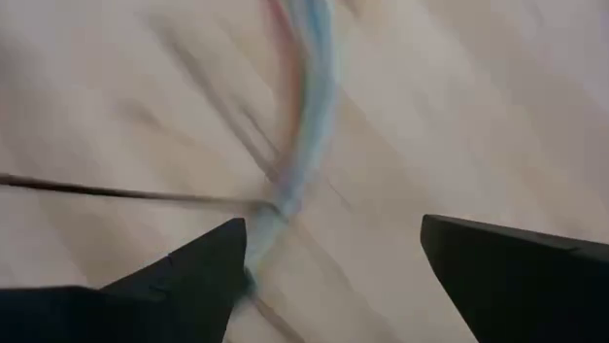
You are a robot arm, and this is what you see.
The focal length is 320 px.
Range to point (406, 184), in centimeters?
Somewhere near 24 cm.

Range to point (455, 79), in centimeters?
Somewhere near 24 cm.

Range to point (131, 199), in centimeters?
Somewhere near 25 cm.

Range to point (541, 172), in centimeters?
Somewhere near 23 cm.

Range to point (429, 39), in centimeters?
Somewhere near 24 cm.

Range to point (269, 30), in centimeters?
Somewhere near 25 cm.

